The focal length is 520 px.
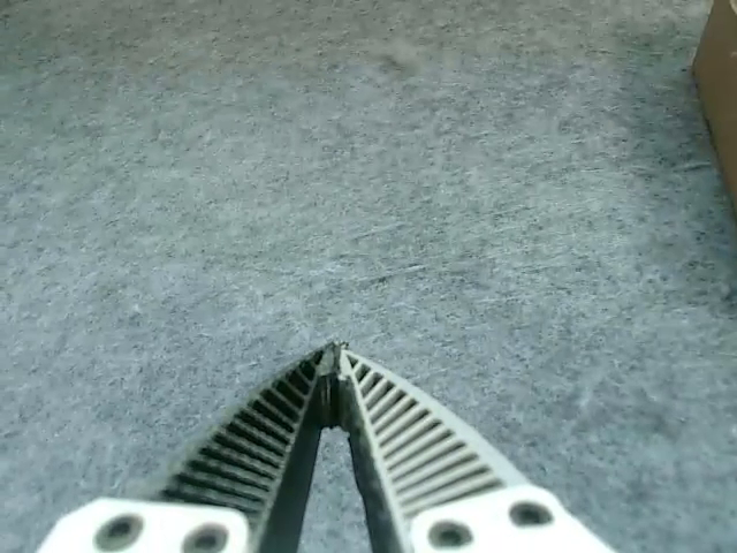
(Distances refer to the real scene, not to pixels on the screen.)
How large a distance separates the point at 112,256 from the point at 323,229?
10.8 cm

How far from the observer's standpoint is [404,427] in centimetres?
10.0

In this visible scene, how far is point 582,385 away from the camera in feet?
0.592

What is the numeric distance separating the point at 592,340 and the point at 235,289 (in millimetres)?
148

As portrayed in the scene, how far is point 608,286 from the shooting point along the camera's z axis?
0.199 metres

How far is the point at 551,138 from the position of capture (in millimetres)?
246

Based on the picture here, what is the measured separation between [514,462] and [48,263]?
9.43 inches

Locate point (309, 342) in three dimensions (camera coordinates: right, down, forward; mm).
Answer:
(-24, 27, 210)

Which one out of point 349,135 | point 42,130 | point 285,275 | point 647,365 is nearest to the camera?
point 647,365

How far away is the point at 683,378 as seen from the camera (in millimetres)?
176

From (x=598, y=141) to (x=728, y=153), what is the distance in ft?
0.168

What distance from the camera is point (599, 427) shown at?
17.2 centimetres

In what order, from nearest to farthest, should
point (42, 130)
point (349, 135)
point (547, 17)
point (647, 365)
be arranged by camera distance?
1. point (647, 365)
2. point (349, 135)
3. point (547, 17)
4. point (42, 130)

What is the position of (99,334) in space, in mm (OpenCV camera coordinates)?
(-120, 26, 234)

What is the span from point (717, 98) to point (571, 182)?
0.068 meters

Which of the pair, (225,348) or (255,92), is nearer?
(225,348)

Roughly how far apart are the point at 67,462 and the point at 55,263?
108 millimetres

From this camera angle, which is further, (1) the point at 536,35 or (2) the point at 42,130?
(2) the point at 42,130

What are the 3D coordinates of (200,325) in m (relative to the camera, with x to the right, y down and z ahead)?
(-0.073, 0.022, 0.226)

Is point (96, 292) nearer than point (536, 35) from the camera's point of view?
Yes

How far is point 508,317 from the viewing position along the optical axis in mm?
200

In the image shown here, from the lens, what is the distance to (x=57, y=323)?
24.2 centimetres

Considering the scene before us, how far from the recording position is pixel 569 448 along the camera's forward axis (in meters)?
0.170
